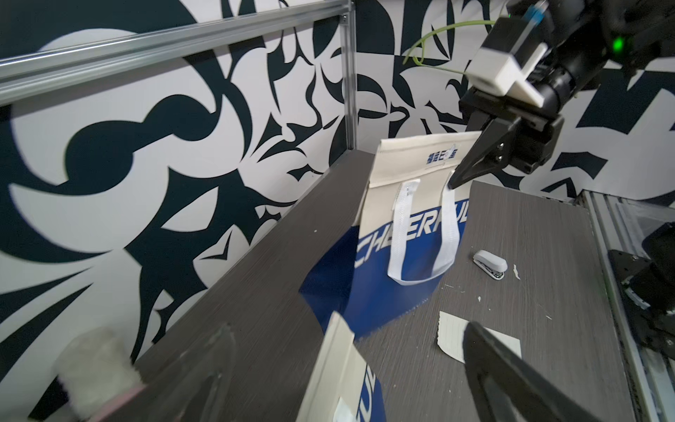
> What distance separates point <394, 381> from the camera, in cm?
37.3 centimetres
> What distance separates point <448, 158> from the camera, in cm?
23.6 centimetres
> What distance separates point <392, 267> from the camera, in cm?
25.5 centimetres
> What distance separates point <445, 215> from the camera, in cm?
27.8 centimetres
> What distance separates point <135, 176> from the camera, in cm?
35.7 centimetres
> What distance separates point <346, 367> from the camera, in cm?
19.2 centimetres
